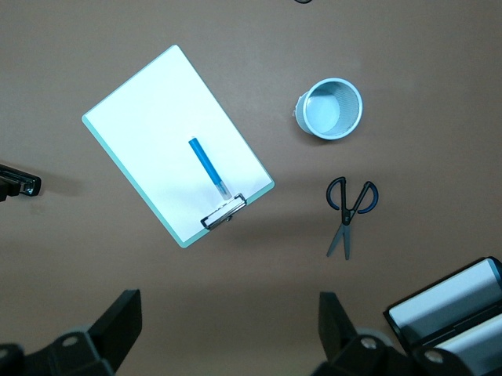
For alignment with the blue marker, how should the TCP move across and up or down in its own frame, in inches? Move the gripper 3.3 in to the left and 3.4 in up.
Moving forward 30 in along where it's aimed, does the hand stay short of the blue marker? no
